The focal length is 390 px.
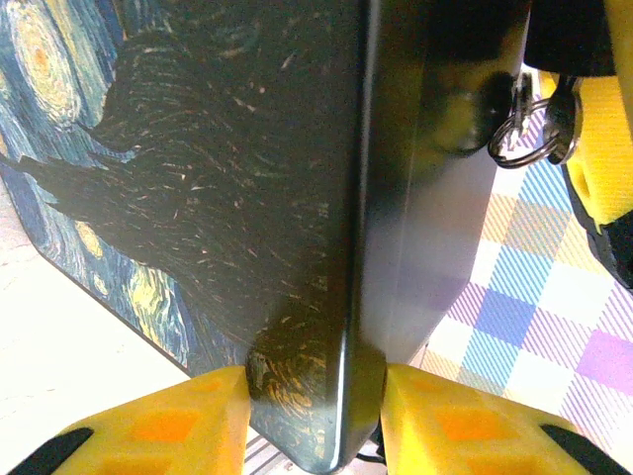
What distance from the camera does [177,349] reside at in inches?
4.68

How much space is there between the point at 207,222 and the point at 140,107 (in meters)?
0.028

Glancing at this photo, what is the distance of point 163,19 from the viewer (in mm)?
66

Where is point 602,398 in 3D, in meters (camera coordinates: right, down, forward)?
(0.489, 0.267, 0.644)

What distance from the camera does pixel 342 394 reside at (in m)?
0.078

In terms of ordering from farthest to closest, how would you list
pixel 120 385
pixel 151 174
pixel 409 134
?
pixel 120 385, pixel 151 174, pixel 409 134

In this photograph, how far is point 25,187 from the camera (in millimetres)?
155

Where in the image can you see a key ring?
(518, 141)

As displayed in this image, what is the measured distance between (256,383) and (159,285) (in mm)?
41

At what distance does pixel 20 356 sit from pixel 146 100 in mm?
187

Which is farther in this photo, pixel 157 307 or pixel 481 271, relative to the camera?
pixel 481 271

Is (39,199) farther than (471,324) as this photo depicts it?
No

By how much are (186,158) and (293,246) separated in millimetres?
30

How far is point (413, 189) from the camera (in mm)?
74

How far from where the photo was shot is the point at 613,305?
0.617 meters

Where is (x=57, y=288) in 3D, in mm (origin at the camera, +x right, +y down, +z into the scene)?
(-132, 26, 201)

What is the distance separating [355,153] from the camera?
0.056m

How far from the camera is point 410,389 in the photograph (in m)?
0.075
